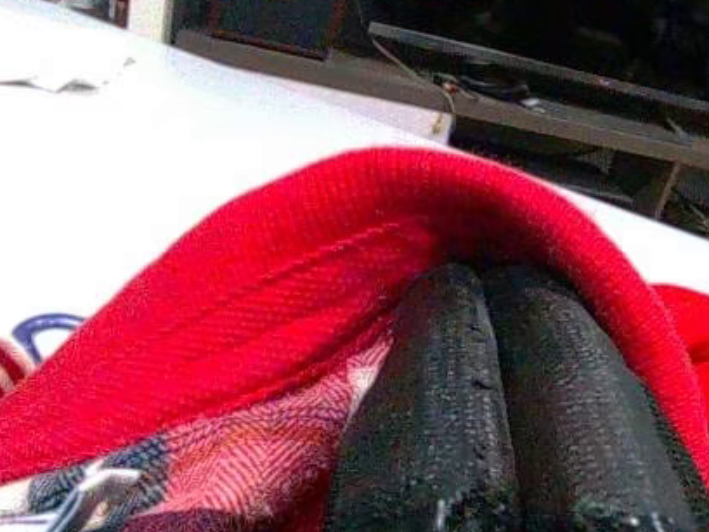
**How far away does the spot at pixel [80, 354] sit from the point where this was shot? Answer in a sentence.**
The distance from the camera to the spot at pixel [80, 354] is 11.1 centimetres.

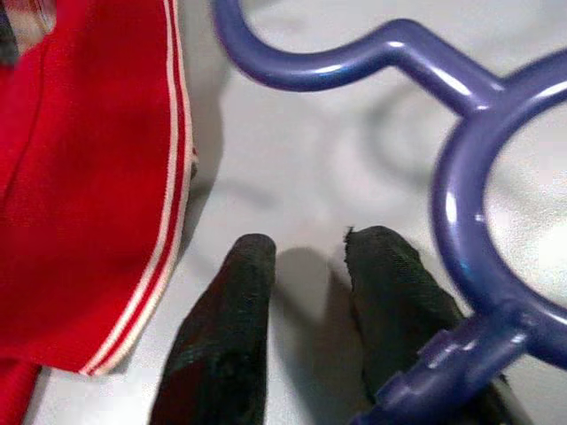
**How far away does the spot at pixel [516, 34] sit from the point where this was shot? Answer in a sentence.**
The distance from the camera to the spot at pixel [516, 34] is 14.1 centimetres.

